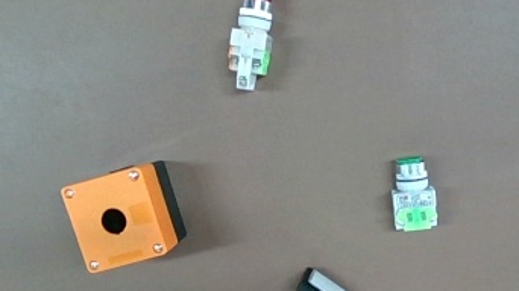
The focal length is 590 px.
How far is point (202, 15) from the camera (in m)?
0.52
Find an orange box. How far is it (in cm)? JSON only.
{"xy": [125, 214], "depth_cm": 48.8}
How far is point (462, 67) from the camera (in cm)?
52.5
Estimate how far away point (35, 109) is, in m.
0.54
